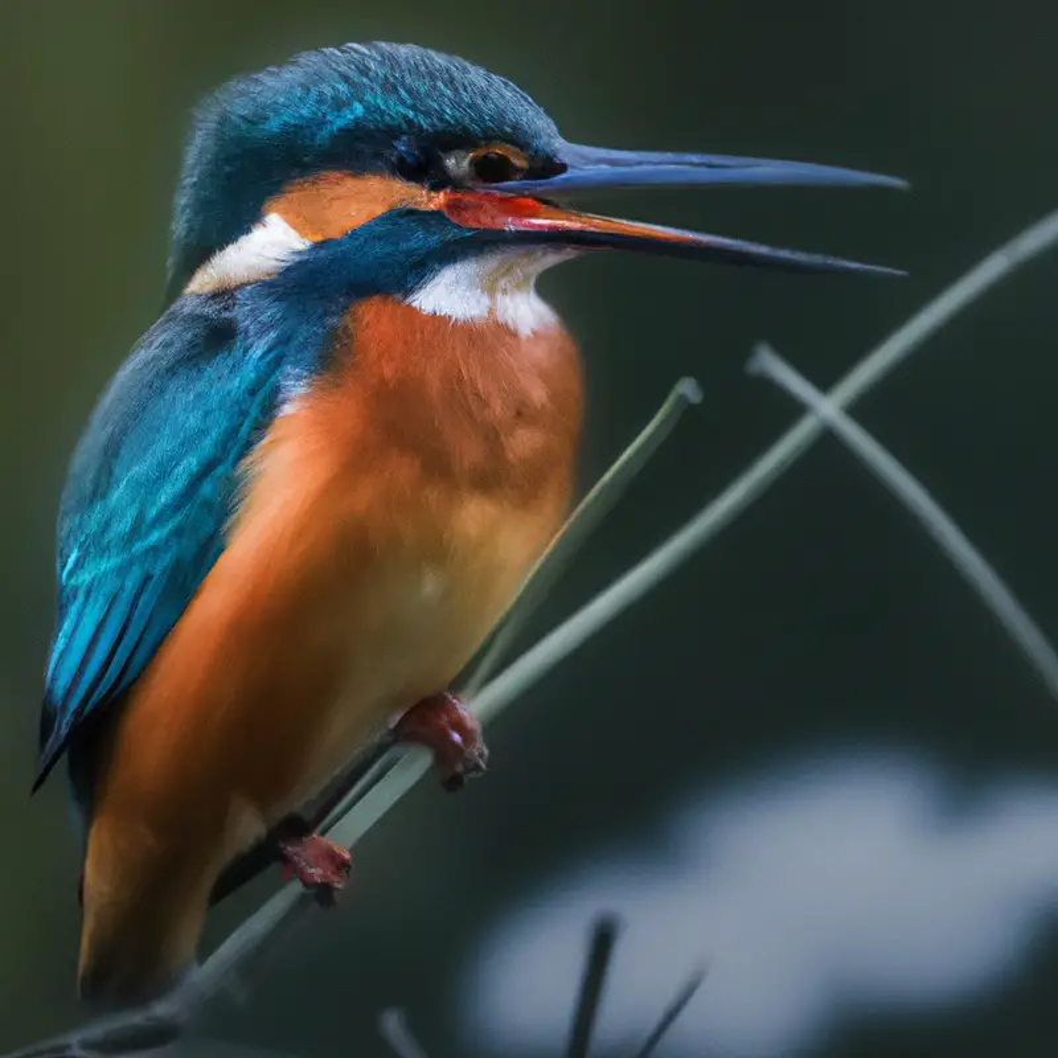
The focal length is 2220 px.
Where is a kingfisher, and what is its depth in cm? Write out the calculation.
Position in the image: (325, 467)
Endpoints: (81, 989), (504, 83)
Span in pixels = sqrt((504 - 81)^2 + (989 - 83)^2) = 1000 px
Actual span: about 10.8 cm
Distance from the camera = focal length * actual span / span in pixels = 2220 * 10.8 / 1000 = 24.0 cm
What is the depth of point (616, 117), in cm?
25.4
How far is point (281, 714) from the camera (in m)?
0.238
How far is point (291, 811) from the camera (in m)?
0.246
